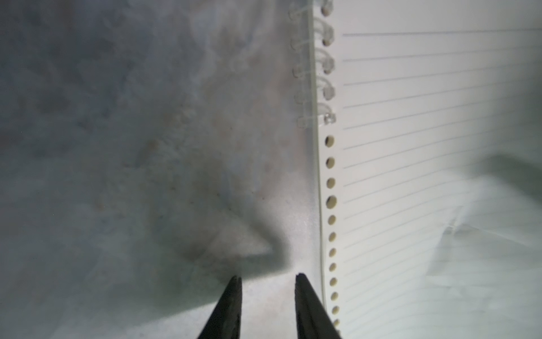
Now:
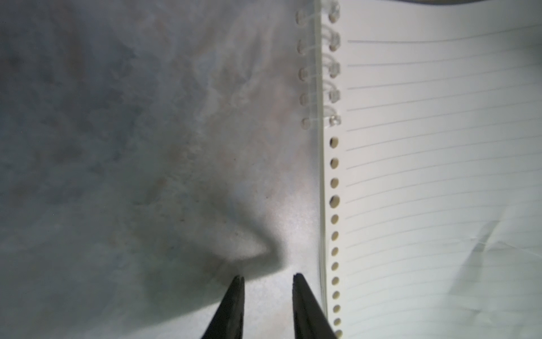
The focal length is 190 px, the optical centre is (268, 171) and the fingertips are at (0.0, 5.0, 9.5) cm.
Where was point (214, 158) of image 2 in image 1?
[209, 125]
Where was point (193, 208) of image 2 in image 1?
[185, 176]
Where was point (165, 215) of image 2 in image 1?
[155, 181]
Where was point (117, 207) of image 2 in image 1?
[104, 167]
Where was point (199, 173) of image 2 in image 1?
[193, 139]
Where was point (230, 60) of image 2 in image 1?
[230, 20]
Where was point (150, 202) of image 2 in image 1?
[140, 166]
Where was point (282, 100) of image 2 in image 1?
[282, 70]
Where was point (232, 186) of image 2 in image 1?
[227, 156]
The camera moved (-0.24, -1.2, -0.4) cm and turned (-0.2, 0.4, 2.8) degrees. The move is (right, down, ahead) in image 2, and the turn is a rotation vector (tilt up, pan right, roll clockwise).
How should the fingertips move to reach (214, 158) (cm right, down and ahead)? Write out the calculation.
Match in image 1: (209, 125)
Lens distortion: small
Without the rotation = (209, 125) rotated by (0.2, -0.4, -2.8) degrees = (205, 127)
Shift in y = 127 − 158 = -31 px
Pixels from centre = 127 − 171 = -44 px
Depth = (focal length × move down − pixels from centre × move ahead) / shift = (190 × (-1.2) − (-44) × (-0.4)) / (-31) = (-228 − 17.6) / (-31) = -245.6 / (-31) = 7.9 cm
Right of the camera = (x − centre x) × depth / focal length = (214 − 268) × 7.9 / 190 = -2.2 cm
Down from the camera = (y − centre y) × depth / focal length = (158 − 171) × 7.9 / 190 = -0.5 cm
Offset = (right, down, depth) − fingertips = (-2.2, -0.5, 7.9) − (0.0, 5.0, 9.5) = (-2.2, -5.5, -1.6) cm
Would closing now pinch that exact spot? no
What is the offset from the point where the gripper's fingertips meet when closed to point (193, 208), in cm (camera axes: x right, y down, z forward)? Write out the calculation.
Match in image 1: (185, 176)
Lens distortion: small, but non-square pixels can throw off triangulation
Depth ≈ 8.5 cm
Right of the camera ≈ -3.3 cm
Down from the camera ≈ 1.5 cm
Offset = (right, down, depth) − fingertips = (-3.3, 1.5, 8.5) − (0.0, 5.0, 9.5) = (-3.3, -3.5, -1.0) cm
Would closing now pinch that exact spot? no
